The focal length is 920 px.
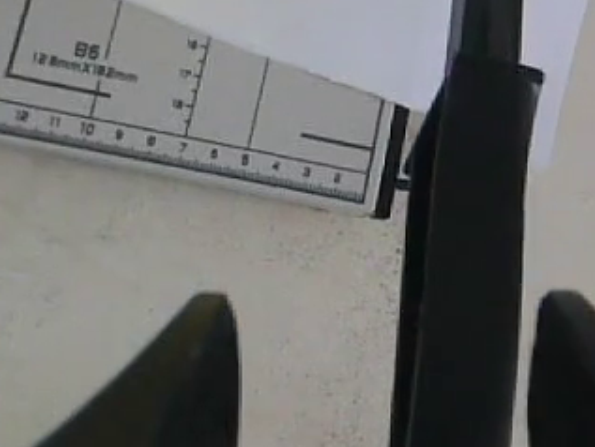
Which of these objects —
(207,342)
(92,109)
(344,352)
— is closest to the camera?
(207,342)

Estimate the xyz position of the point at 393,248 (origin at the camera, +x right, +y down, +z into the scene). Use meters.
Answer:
(0.034, 0.009, 0.335)

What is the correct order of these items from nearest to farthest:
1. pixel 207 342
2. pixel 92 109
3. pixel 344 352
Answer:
pixel 207 342, pixel 92 109, pixel 344 352

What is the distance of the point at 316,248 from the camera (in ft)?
1.10

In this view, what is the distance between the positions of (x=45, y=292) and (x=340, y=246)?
0.10m

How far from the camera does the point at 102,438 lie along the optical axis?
0.09m

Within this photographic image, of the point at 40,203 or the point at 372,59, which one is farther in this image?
the point at 40,203

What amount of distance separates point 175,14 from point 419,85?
0.271ft

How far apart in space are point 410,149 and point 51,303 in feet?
0.44

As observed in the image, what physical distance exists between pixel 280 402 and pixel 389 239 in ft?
0.22

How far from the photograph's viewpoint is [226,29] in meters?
0.30

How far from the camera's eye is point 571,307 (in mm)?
111

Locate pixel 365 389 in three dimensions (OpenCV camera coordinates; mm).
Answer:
(24, 58, 332)

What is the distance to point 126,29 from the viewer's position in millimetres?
300

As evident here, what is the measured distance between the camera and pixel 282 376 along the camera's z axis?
33.3 cm

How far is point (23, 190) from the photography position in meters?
0.34

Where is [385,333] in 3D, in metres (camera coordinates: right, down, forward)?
(0.031, 0.039, 0.333)

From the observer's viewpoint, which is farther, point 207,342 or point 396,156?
point 396,156

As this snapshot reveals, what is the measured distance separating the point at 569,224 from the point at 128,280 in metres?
0.16

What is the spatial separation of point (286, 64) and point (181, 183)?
0.06m

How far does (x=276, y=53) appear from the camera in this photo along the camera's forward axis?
0.30 meters

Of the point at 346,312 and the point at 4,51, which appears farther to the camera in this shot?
the point at 346,312

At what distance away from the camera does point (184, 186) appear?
1.102 feet
